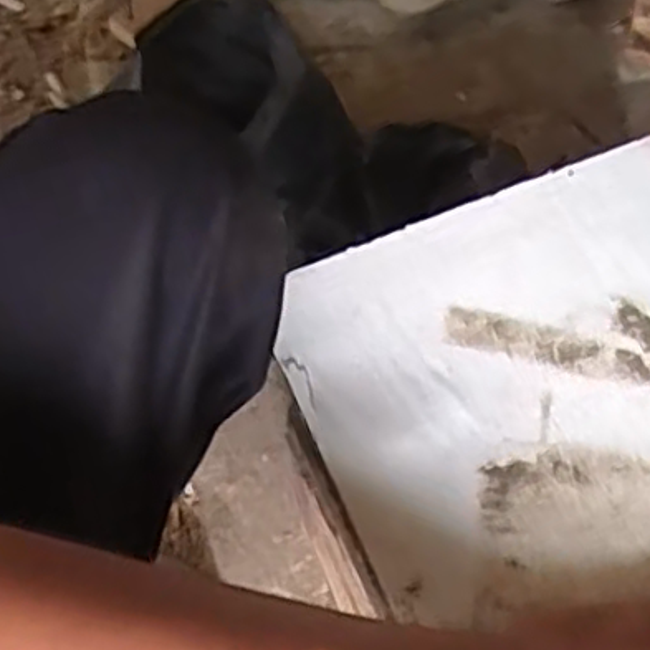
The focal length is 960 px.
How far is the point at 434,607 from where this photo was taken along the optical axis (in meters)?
0.413

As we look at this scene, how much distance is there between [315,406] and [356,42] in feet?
1.704

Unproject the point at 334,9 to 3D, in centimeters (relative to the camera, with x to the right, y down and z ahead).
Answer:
(1.1, -29.3, 88.9)

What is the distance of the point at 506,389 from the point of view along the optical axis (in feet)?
1.501

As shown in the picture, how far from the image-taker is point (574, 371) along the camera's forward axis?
1.520 feet

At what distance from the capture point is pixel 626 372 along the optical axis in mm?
465

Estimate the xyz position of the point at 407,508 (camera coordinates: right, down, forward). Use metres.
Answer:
(0.038, 0.083, 0.433)

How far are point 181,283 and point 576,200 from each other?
9.19 inches

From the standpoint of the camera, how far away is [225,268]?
37.5 cm

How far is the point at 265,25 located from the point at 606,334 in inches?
15.44

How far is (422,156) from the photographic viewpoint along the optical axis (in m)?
0.732

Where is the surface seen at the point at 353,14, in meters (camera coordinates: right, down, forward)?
(0.028, -0.287, 0.884)

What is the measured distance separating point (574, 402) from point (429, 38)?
493 mm

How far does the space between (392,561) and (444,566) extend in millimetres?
23

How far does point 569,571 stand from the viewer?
0.423 metres

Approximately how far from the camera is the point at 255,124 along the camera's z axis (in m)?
0.746

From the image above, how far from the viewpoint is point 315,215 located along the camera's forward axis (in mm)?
729
